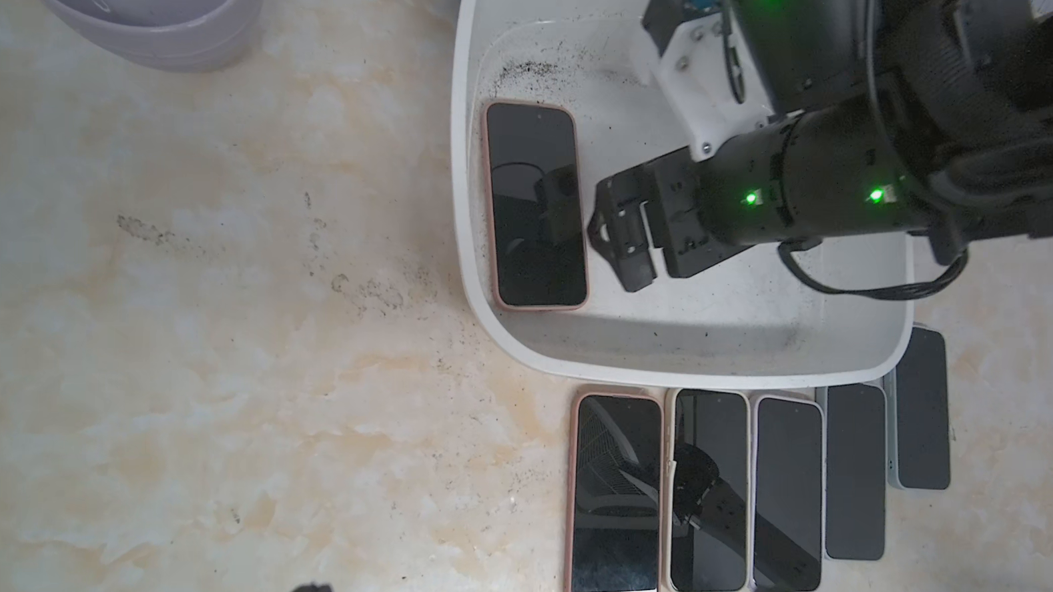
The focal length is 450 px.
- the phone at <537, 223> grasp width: 7 cm
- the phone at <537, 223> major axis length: 15 cm
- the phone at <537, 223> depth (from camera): 33 cm
